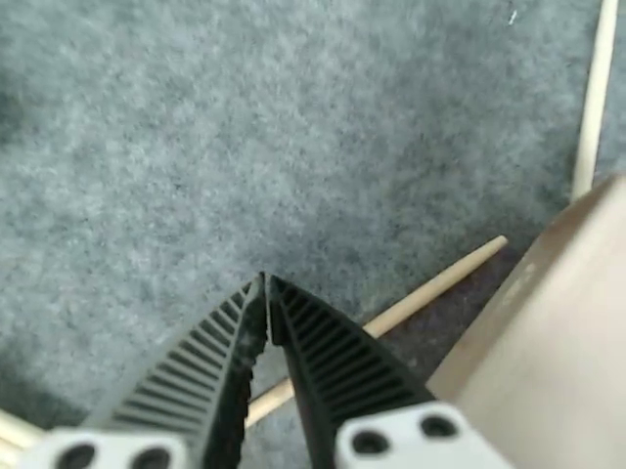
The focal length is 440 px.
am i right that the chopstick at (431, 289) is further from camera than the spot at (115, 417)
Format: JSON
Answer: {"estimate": true}
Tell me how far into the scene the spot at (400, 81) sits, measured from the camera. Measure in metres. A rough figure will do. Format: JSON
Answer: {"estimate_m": 0.14}
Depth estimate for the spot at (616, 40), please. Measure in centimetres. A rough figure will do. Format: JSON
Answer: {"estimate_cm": 15}
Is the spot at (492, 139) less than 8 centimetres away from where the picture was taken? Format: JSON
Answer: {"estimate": false}
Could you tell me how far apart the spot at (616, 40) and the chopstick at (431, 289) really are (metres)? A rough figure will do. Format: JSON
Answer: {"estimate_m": 0.11}
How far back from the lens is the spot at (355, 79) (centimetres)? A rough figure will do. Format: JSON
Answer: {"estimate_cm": 14}
